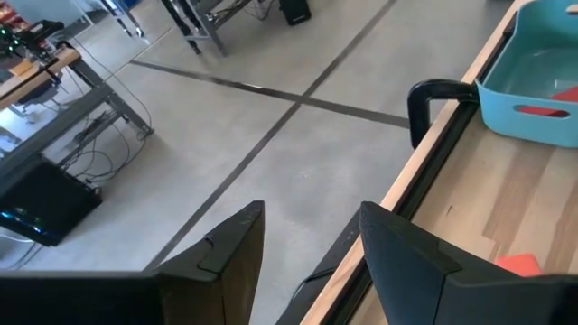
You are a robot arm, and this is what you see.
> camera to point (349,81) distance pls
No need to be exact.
around 203 cm
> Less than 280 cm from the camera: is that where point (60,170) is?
yes
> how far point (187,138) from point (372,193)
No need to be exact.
around 162 cm
